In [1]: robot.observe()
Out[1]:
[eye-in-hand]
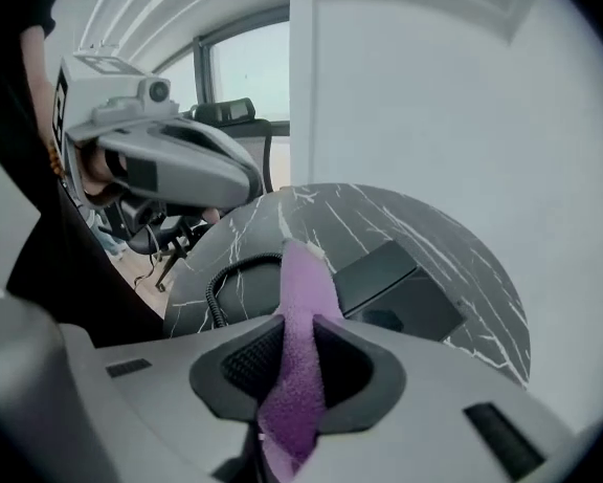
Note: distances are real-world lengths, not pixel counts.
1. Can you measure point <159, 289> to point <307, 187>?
Around 52 inches.
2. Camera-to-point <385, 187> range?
Approximately 29 inches.
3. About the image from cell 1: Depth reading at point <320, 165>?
It's roughly 33 inches from the lens.
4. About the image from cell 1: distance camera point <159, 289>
It's roughly 38 inches from the lens.
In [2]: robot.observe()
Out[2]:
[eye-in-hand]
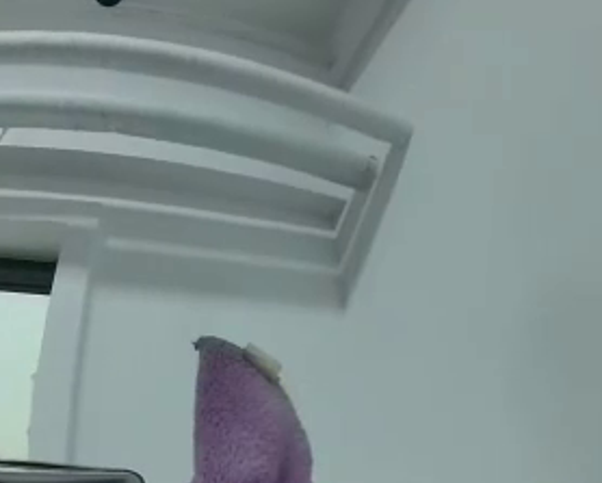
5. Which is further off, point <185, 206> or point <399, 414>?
Point <185, 206> sits farther back.
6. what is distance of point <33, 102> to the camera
30 inches or so.
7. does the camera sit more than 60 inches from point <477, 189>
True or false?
False.
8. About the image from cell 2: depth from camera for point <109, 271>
36 inches or so.
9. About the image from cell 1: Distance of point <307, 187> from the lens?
About 23 inches from the camera.
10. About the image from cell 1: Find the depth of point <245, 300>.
Somewhere near 9 inches.
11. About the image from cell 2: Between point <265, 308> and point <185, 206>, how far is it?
I'd say 18 inches.
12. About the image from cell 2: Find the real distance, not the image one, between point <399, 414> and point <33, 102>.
roughly 55 inches
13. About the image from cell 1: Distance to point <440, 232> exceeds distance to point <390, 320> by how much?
Close to 9 inches.
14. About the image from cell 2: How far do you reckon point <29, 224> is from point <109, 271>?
Somewhere around 13 inches.
